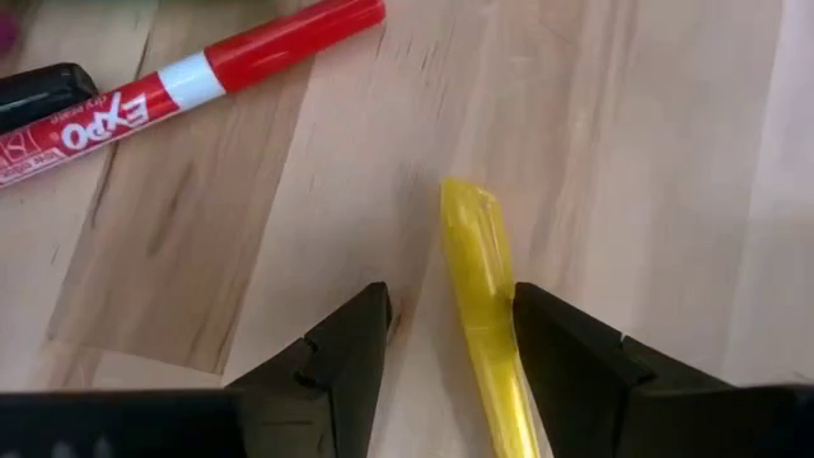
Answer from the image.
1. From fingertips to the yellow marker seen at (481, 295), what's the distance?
19 mm
